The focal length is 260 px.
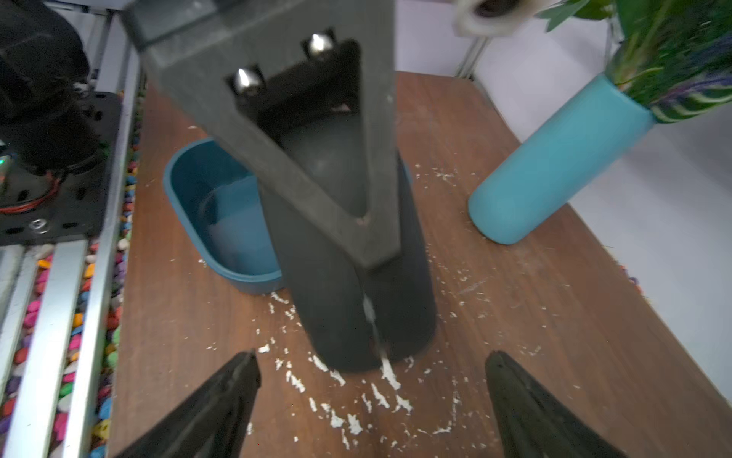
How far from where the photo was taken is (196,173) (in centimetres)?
27.7

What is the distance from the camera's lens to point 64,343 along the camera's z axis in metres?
0.203

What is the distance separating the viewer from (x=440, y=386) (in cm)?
27.0

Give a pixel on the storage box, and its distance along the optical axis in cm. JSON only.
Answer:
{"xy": [222, 205], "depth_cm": 29.9}

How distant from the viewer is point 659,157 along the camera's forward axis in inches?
16.34

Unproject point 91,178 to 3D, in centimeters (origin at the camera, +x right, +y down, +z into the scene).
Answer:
(-28.9, -4.5, 26.8)

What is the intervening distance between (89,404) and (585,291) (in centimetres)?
60.1

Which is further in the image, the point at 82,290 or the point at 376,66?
the point at 82,290

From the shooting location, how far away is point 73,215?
24.5cm

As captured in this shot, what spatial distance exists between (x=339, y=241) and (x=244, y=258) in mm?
225

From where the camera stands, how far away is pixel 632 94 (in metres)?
0.249

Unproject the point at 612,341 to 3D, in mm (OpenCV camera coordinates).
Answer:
(357, 160, 372)

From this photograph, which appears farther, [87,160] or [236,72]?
[87,160]

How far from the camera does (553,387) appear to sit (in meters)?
0.307

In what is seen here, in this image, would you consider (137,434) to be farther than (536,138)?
No

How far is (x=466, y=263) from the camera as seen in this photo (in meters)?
0.367

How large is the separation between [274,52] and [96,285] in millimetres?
285

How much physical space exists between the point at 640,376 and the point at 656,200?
26.2 cm
